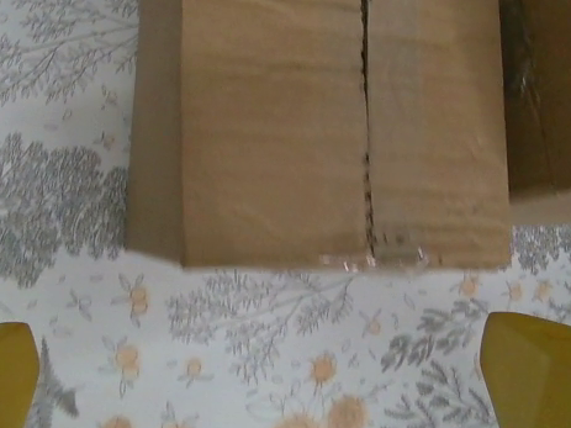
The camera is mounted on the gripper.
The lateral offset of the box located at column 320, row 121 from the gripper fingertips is 2.4 centimetres right.
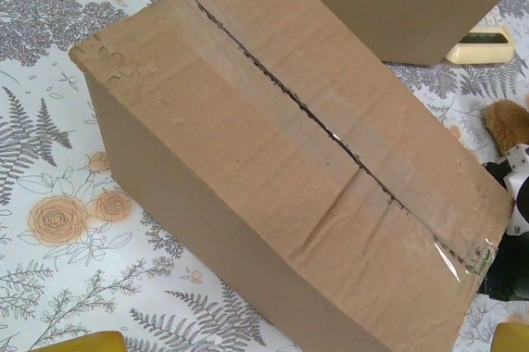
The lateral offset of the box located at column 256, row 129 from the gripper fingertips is 2.4 centimetres left.
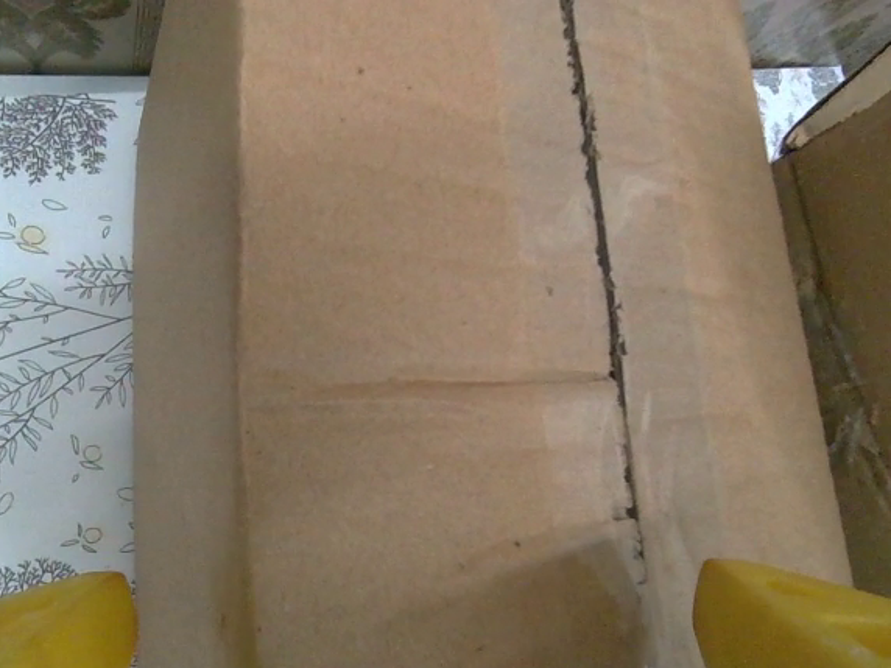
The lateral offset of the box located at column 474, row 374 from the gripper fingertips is 1.0 centimetres right.
